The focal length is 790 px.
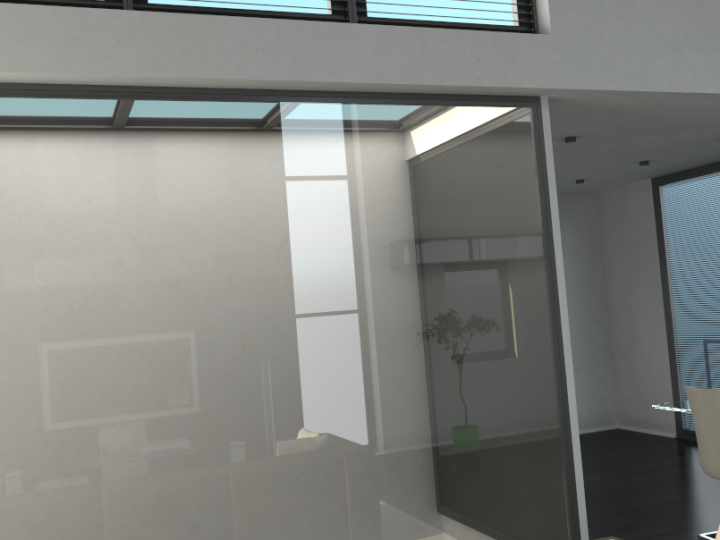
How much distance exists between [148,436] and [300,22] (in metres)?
2.08

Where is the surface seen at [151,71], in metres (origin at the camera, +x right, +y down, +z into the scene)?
(-0.94, -0.89, 3.55)

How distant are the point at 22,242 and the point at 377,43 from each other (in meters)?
1.94

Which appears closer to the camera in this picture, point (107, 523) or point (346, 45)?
point (107, 523)

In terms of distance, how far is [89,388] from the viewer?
11.5ft

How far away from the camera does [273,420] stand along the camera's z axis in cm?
379

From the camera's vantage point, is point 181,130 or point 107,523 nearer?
point 107,523

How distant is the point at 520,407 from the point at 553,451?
318 mm

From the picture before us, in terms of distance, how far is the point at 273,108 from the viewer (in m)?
3.91

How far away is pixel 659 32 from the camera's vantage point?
4.65m

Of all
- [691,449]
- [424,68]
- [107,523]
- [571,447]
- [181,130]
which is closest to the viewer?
[107,523]

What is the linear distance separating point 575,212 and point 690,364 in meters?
2.11

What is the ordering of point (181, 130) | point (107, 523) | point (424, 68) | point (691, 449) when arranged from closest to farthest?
point (107, 523) < point (181, 130) < point (424, 68) < point (691, 449)

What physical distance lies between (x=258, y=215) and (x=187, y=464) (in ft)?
3.98

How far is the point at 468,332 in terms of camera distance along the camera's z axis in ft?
13.8

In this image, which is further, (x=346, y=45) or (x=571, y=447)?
(x=571, y=447)

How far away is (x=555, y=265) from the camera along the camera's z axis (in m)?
4.45

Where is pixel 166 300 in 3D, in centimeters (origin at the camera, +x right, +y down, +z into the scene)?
(-89, 14, 365)

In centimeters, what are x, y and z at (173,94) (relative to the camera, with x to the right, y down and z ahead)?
(-88, -83, 373)

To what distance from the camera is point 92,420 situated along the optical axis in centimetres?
349

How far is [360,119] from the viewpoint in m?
4.08

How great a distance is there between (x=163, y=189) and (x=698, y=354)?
6120mm

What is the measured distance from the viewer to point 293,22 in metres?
3.82
